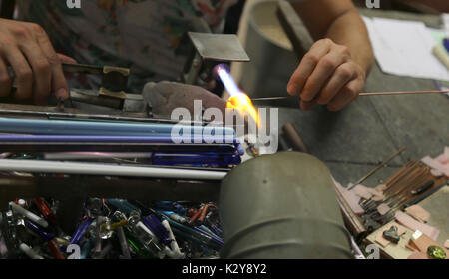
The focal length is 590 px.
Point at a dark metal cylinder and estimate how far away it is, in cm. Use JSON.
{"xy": [281, 210], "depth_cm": 56.3}
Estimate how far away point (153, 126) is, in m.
0.694
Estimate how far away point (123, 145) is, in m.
0.662
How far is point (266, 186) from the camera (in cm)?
57.4
